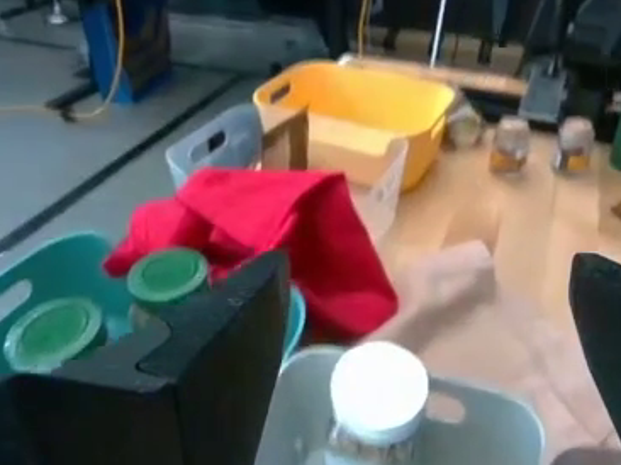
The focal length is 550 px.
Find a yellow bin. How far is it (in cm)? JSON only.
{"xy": [369, 97], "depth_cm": 70.2}
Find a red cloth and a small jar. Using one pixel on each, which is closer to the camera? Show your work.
Red cloth: at (240, 212), depth ≈ 42.0 cm
Small jar: at (380, 382), depth ≈ 25.7 cm
Depths: 25.7 < 42.0
Closer to the camera: small jar
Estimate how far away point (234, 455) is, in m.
0.078
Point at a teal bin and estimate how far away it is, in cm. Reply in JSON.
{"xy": [60, 272], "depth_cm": 39.5}
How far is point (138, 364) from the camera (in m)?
0.062
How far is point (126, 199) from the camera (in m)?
2.213
